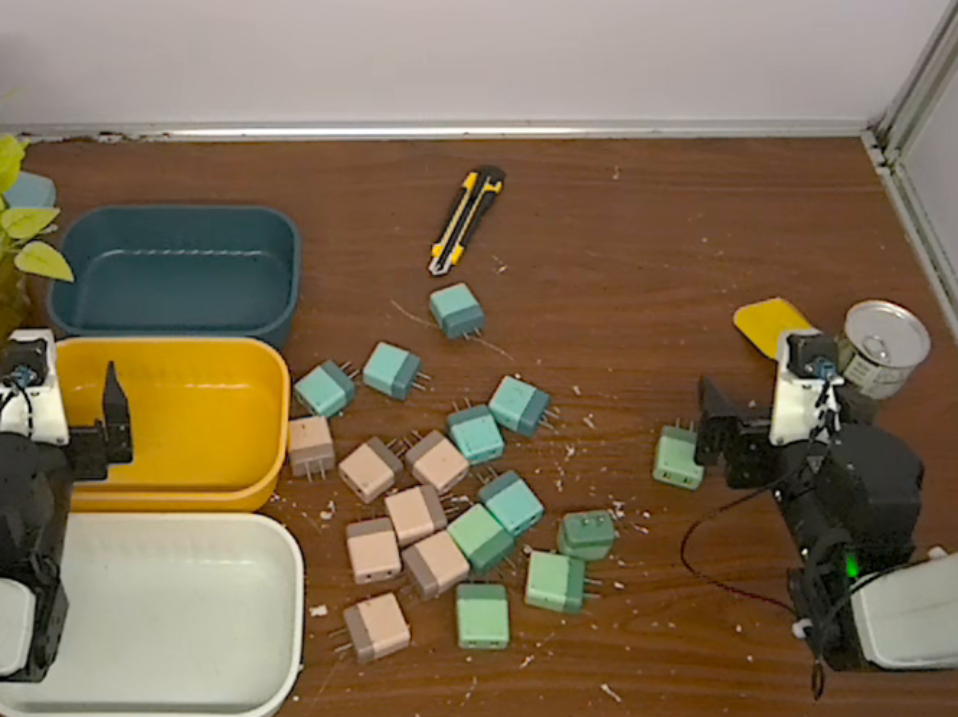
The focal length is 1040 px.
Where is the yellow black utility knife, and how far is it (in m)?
(479, 190), 1.156 m
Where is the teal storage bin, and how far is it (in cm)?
(131, 268), 110.5 cm
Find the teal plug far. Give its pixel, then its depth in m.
(458, 310), 1.044 m
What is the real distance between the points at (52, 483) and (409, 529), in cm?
30.5
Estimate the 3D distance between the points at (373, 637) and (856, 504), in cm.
37.7
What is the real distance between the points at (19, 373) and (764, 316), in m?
0.726
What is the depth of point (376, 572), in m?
0.884
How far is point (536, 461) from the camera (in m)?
0.961
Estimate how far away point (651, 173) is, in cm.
120.4
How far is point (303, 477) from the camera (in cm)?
94.3
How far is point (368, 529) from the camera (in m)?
0.904
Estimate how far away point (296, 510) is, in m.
0.937
